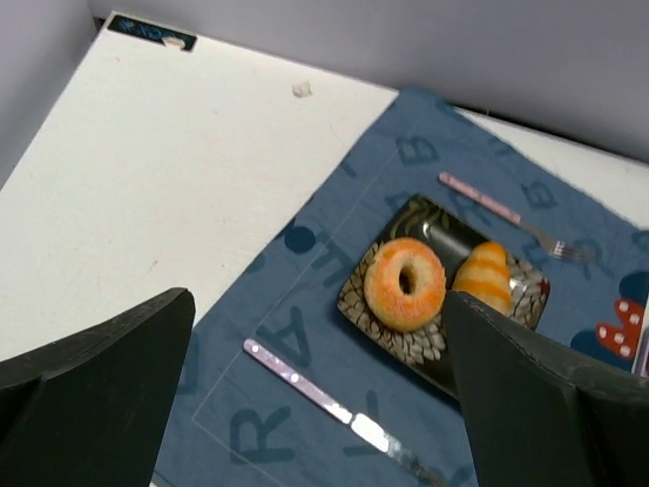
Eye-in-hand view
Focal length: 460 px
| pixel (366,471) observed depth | 40.3cm |
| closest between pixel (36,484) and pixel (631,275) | pixel (36,484) |
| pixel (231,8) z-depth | 59.7cm |
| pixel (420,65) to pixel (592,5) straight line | 21.1cm |
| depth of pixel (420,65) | 63.7cm |
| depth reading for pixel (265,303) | 45.8cm |
